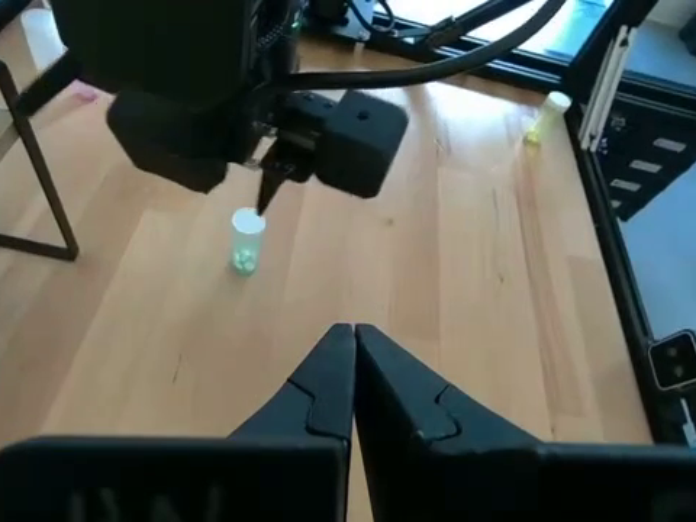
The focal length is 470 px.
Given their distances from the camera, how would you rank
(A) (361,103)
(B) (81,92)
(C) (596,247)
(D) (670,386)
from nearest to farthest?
1. (A) (361,103)
2. (D) (670,386)
3. (B) (81,92)
4. (C) (596,247)

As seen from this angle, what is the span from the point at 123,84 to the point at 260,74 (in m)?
0.082

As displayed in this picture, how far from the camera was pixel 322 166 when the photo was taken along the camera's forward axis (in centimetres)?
23.8

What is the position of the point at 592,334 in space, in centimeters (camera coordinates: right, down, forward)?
(23.3, 7.0, 46.7)

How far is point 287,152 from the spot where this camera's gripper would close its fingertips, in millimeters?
163

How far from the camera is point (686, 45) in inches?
113.97

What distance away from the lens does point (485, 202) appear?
0.537 metres

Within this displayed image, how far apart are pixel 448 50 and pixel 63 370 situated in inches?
24.35

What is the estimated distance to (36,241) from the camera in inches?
14.71

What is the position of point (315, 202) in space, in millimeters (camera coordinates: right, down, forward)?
(-34, -59, 476)

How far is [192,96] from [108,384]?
0.258 meters

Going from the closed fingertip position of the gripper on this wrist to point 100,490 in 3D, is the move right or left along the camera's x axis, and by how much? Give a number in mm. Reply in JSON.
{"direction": "left", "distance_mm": 20}

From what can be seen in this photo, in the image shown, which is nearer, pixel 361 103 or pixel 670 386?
pixel 361 103

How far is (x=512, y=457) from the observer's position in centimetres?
3.8

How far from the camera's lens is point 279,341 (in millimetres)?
379

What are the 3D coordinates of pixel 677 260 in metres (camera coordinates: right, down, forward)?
(1.181, -0.002, 1.775)

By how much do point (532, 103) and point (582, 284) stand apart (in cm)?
30.7

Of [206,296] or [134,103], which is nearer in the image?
[134,103]

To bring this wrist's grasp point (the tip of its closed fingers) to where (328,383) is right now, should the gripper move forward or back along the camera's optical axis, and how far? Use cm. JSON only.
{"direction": "back", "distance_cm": 3.6}

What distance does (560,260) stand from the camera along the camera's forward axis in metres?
0.514

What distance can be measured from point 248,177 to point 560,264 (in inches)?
13.28

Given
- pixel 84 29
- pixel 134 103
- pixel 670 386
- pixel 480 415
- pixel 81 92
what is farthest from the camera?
pixel 81 92

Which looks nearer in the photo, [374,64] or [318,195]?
[318,195]

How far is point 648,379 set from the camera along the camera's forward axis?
0.442 meters

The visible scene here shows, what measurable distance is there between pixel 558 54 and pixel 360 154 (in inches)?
24.52

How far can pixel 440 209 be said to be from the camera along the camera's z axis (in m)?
0.513

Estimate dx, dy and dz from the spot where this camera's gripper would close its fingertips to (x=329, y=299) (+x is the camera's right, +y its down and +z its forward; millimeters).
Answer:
(-18, 14, 304)
